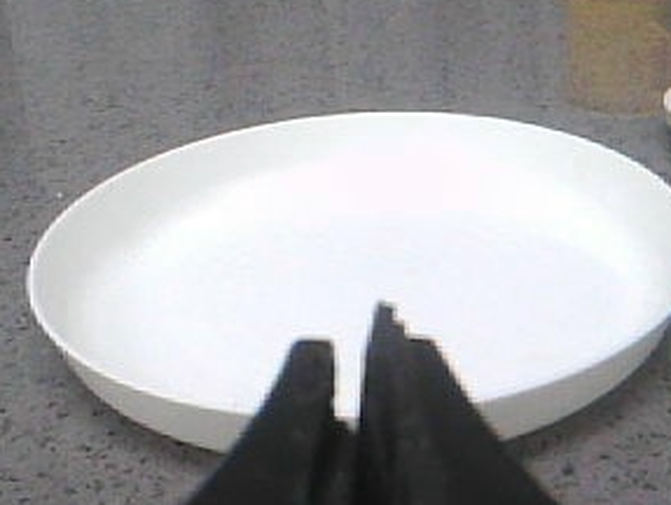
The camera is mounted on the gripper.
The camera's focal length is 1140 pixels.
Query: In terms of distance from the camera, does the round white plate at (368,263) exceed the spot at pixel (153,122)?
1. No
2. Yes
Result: 1
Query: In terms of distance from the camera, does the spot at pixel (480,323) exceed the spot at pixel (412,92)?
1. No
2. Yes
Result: 1
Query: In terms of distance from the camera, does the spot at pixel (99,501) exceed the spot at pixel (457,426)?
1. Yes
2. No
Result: 1
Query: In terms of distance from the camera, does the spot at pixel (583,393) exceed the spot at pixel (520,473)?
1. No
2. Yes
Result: 2
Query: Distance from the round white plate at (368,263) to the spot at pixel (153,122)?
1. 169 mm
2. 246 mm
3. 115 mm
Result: 1
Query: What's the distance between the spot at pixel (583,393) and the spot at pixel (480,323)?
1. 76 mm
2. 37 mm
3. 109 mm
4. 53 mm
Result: 4
